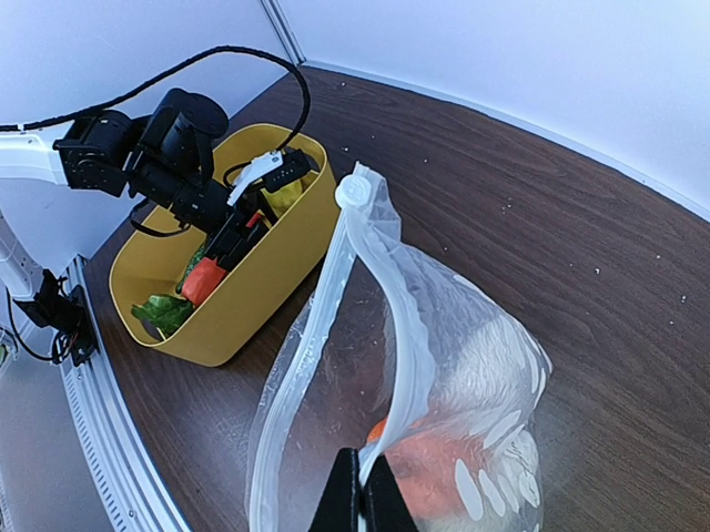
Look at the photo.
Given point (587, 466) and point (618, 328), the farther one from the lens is point (618, 328).
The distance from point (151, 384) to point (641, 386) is 61 cm.
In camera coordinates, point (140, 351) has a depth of 50 cm.
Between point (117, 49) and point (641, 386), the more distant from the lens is point (117, 49).
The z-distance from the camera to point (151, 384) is 47 cm.
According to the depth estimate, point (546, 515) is 26 cm from the camera.
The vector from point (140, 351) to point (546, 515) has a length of 57 cm.
